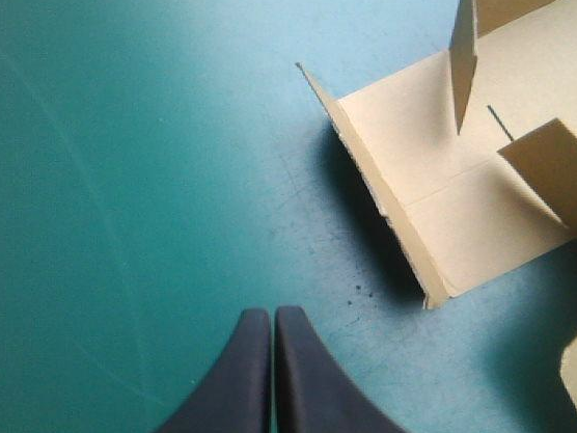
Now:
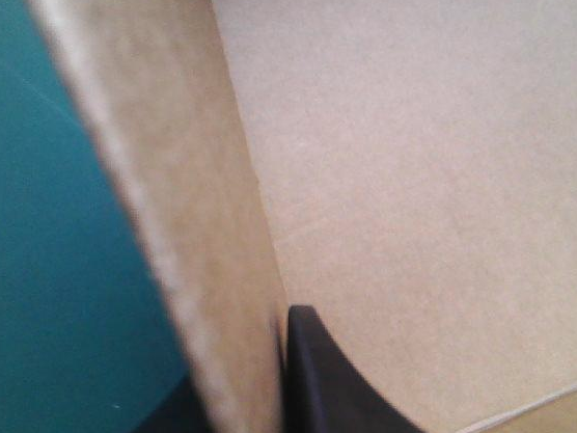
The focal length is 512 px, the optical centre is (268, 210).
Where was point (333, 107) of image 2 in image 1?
[520, 91]
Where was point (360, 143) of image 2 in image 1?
[538, 109]
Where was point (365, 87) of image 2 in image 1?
[537, 81]
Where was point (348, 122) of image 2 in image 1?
[529, 98]
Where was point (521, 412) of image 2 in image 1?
out of view
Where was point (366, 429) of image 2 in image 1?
on the gripper
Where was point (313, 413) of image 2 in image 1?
on the gripper
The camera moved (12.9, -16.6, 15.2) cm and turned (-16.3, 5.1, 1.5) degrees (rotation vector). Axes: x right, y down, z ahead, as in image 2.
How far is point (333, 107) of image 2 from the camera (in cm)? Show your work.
Match in image 1: (520, 91)
Lens distortion: small
Without the rotation = (520, 91) rotated by (16.3, -5.1, -1.5) degrees = (485, -76)
Disparity in y = -76 - 107 = -183 px
Pixels from centre = -76 - 210 = -286 px
Depth = (focal length * move down - pixels from centre * move ahead) / disparity = (512 * (-16.6) - (-286) * 15.2) / (-183) = (-8499.2 - (-4347.2)) / (-183) = -4152 / (-183) = 22.7 cm
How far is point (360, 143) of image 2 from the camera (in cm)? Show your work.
Match in image 1: (538, 109)
Lens distortion: small
Without the rotation = (538, 109) rotated by (16.3, -5.1, -1.5) degrees = (502, -55)
Disparity in y = -55 - 143 = -198 px
Pixels from centre = -55 - 210 = -265 px
Depth = (focal length * move down - pixels from centre * move ahead) / disparity = (512 * (-16.6) - (-265) * 15.2) / (-198) = (-8499.2 - (-4028)) / (-198) = -4471.2 / (-198) = 22.6 cm
